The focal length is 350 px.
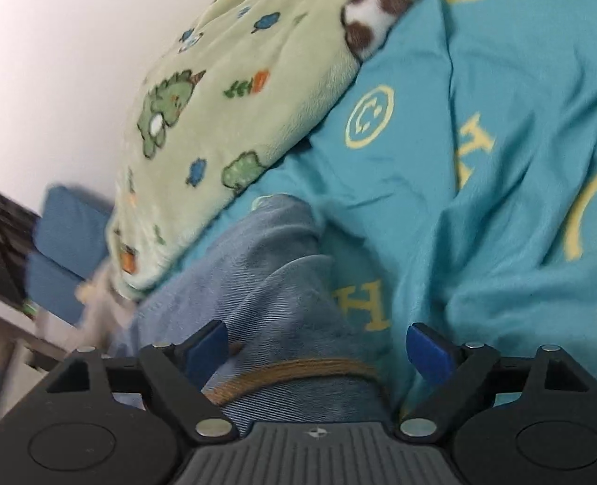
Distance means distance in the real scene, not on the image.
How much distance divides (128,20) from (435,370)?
119.1 centimetres

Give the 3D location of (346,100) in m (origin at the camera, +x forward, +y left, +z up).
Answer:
(0.350, -0.050, 0.153)

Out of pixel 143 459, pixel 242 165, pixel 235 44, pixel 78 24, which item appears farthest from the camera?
pixel 78 24

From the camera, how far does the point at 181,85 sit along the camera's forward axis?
1.830ft

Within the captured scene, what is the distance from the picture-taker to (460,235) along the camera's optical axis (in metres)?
0.15

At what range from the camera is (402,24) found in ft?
0.93

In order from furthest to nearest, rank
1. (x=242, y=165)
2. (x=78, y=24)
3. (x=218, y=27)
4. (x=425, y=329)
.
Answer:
(x=78, y=24)
(x=218, y=27)
(x=242, y=165)
(x=425, y=329)

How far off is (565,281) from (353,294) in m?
0.15

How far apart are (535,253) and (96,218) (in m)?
1.34

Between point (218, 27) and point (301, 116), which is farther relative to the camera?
point (218, 27)

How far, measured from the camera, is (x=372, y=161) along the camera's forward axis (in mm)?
264

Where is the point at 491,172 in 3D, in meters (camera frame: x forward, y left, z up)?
(0.141, -0.088, 0.033)

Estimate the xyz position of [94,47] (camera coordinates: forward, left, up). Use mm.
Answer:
(858, 675, 626)

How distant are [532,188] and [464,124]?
0.255 feet

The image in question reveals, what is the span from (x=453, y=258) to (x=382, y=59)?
23.8 cm

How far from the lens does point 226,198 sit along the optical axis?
478 mm

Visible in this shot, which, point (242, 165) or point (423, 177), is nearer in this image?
point (423, 177)

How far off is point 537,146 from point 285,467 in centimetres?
16.1

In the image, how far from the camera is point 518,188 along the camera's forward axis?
0.433 feet

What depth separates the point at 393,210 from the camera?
0.22 m

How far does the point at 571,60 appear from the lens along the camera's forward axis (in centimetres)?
12.2

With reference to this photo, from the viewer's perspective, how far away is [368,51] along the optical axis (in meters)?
0.32

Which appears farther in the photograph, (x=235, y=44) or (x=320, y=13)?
(x=235, y=44)
